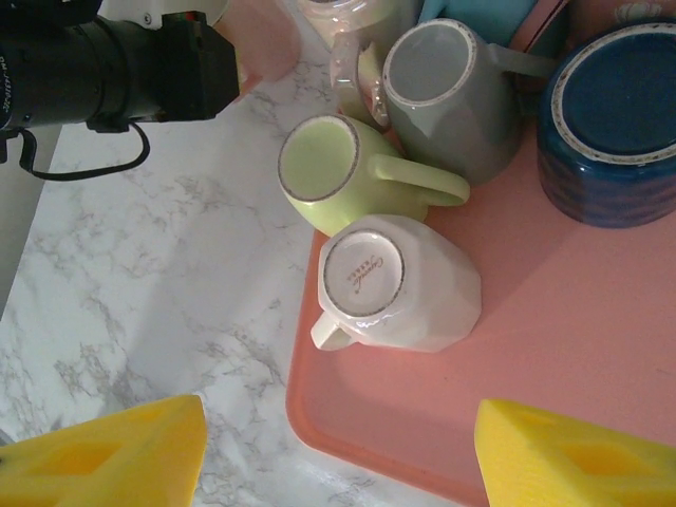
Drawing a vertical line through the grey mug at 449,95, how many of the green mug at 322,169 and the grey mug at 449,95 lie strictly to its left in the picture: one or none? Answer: one
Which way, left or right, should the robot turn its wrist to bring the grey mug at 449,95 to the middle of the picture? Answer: right
